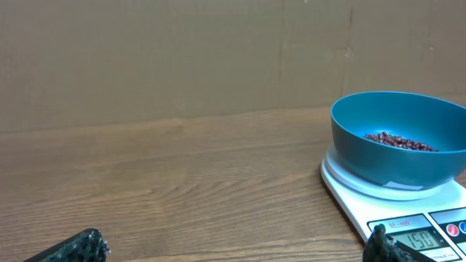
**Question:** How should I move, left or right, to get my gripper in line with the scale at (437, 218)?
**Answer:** Going by the photo, right.

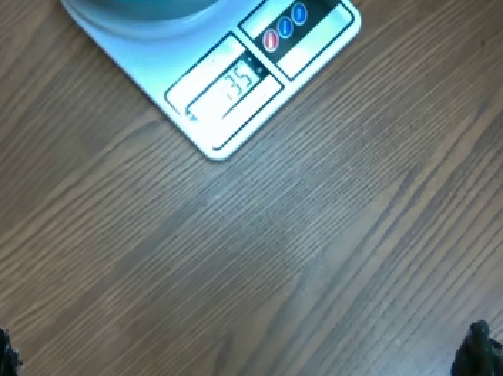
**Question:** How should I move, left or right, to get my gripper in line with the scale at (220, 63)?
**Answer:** Going by the photo, left.

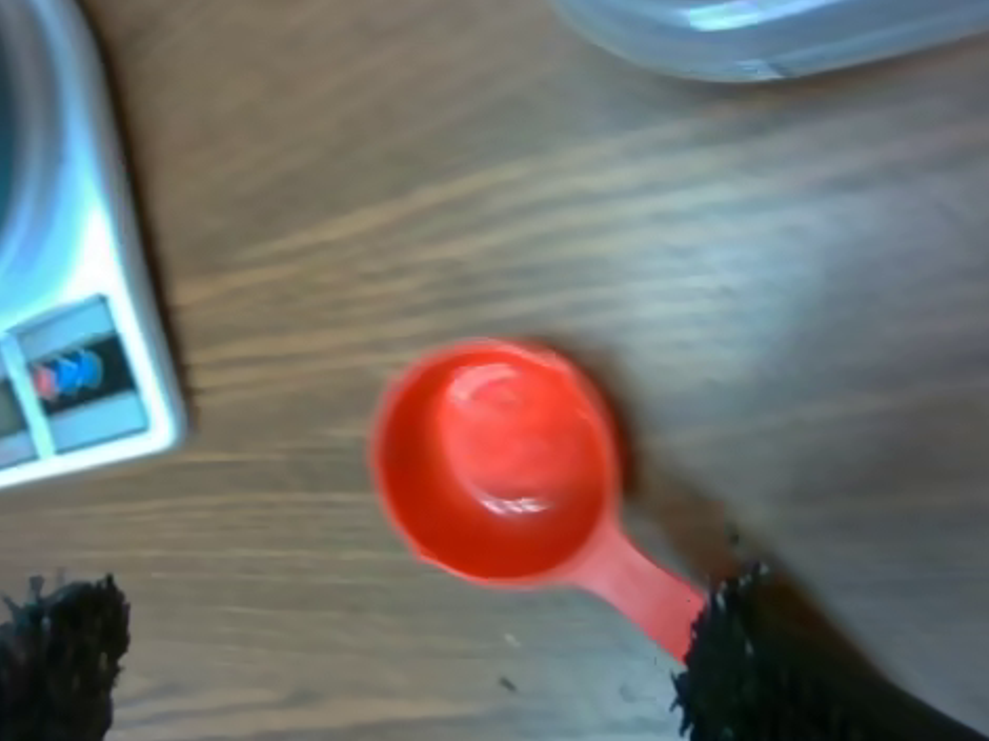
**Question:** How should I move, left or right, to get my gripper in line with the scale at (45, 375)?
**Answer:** Going by the photo, left.

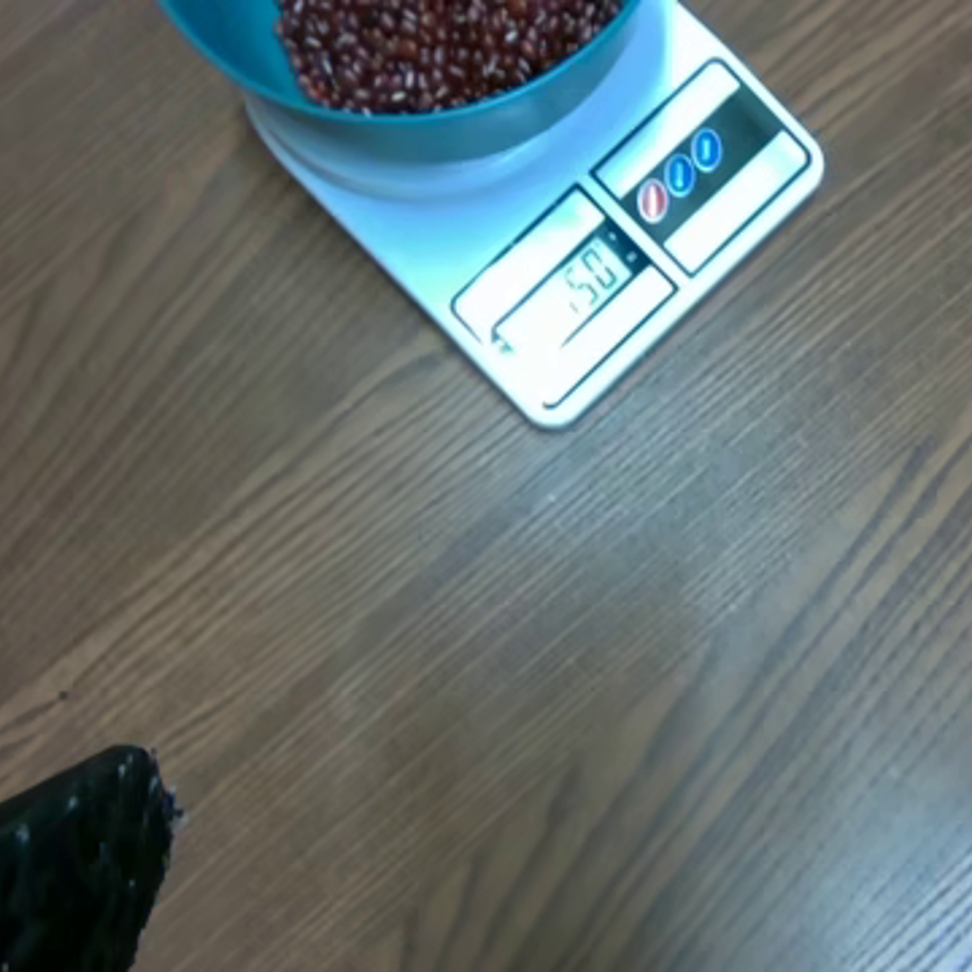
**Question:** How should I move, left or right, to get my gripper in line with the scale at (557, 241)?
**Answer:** Going by the photo, left.

